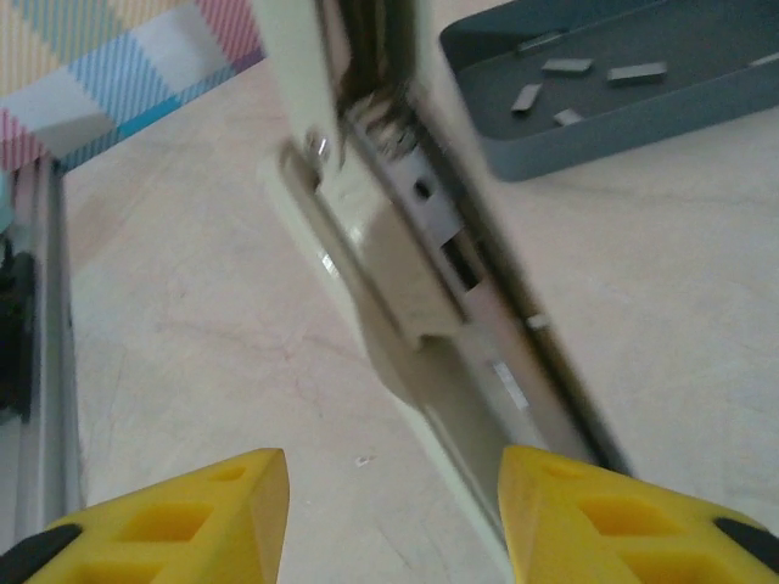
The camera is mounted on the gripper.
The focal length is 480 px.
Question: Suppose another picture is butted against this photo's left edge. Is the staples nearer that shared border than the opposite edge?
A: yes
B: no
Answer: B: no

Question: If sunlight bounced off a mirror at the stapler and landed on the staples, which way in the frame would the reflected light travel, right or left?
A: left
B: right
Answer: B: right

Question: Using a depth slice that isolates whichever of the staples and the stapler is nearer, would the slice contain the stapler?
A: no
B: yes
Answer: B: yes

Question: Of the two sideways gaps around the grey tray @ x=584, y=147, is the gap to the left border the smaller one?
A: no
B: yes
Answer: A: no

